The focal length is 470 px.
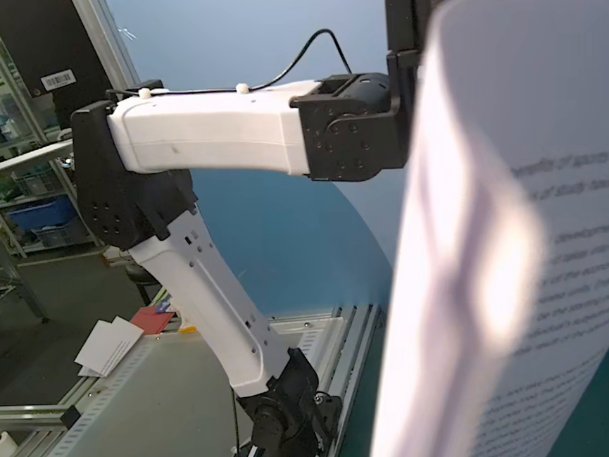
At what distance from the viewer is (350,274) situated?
858 mm

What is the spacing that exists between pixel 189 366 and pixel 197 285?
1.599 feet

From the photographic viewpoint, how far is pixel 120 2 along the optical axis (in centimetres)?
78.3

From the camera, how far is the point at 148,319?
1.162 meters

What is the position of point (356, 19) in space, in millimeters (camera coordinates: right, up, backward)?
(76, 263, -666)

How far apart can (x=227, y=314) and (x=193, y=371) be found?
454 millimetres

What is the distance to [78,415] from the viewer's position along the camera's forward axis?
0.900 m

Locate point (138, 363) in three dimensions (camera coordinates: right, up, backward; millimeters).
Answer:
(-333, -261, -994)

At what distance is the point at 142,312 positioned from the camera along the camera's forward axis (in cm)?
119.4

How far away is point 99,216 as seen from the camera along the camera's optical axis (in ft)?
1.497

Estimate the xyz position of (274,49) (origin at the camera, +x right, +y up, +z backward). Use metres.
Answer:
(-0.038, 0.241, -0.727)

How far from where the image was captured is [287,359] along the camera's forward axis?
552 mm

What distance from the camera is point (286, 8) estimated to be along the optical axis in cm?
69.5

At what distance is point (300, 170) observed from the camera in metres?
0.364
